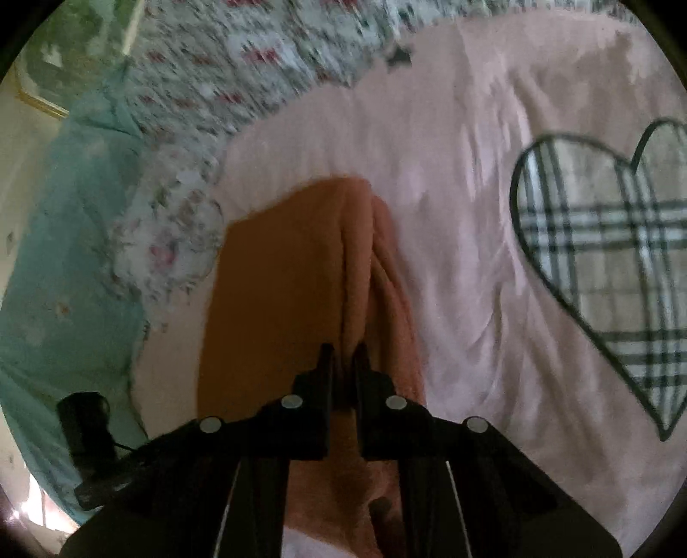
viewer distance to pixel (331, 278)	5.9 inches
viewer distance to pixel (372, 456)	2.6 inches
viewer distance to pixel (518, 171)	5.4 inches
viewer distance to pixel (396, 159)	7.7 inches
